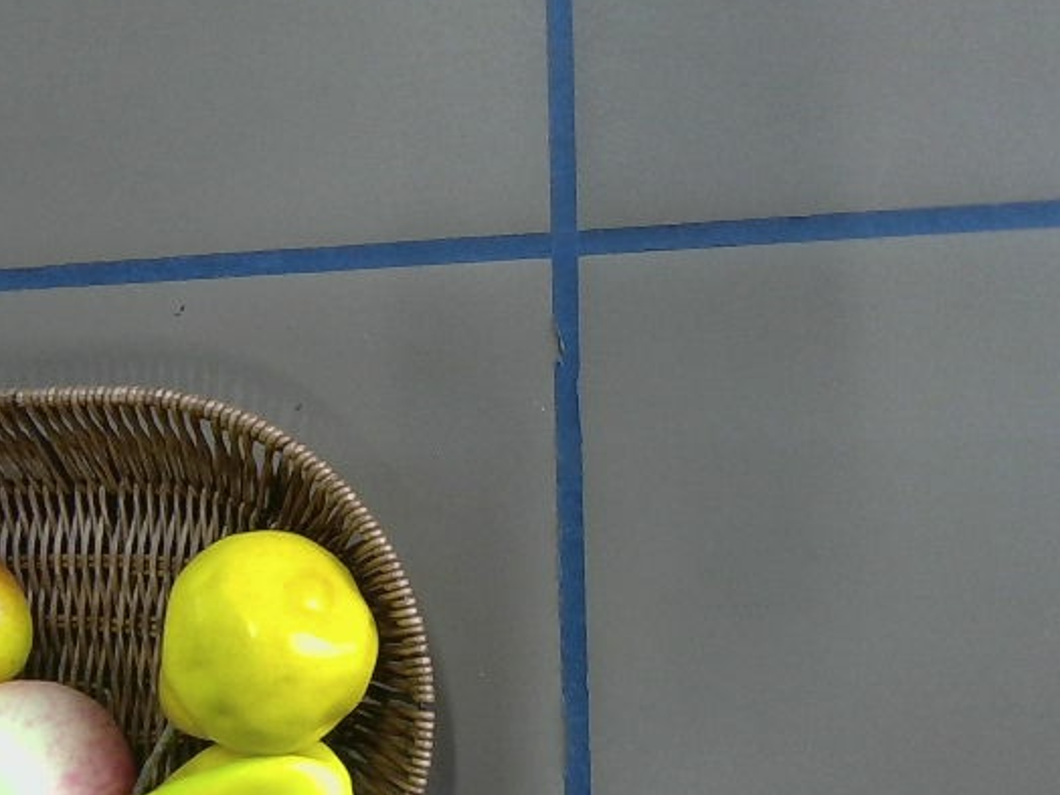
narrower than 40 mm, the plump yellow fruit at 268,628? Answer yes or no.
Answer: no
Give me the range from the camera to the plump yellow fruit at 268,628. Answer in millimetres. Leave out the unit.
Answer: 300
